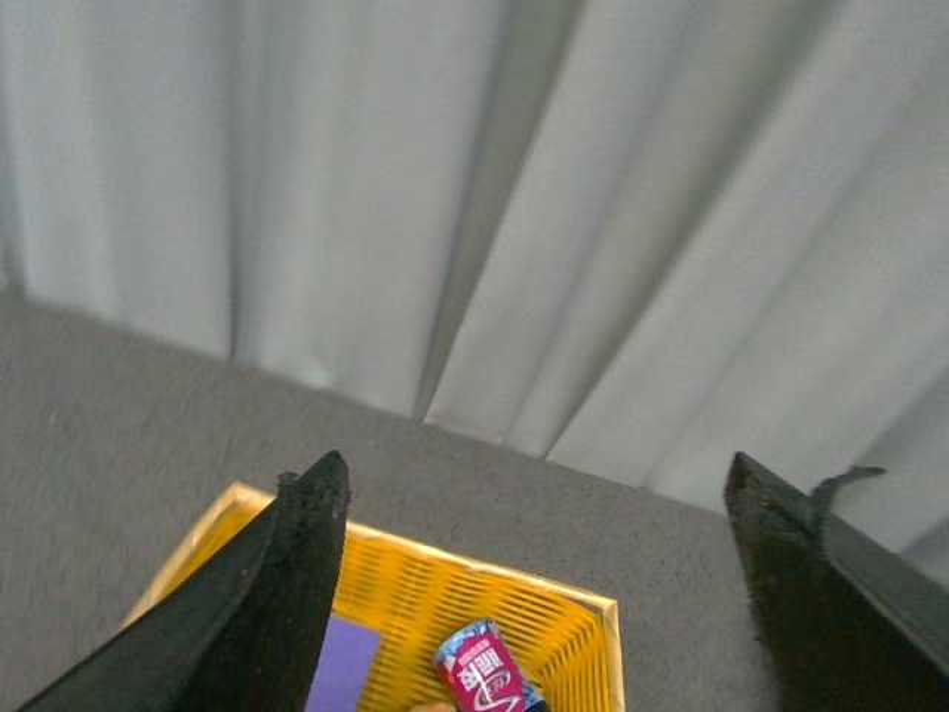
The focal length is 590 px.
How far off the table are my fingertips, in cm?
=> 34.5 centimetres
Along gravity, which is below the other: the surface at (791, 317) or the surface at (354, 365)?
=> the surface at (354, 365)
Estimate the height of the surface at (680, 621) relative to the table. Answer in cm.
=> 0.0 centimetres
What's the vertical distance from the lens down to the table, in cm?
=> 41.8 centimetres
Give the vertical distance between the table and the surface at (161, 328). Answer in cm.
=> 1.5 centimetres
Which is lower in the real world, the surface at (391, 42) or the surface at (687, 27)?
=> the surface at (391, 42)
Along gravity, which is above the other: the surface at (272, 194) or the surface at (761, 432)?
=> the surface at (272, 194)
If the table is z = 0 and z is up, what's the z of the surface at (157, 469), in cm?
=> 0.0 centimetres
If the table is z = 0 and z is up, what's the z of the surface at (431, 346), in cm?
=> 9.3 centimetres
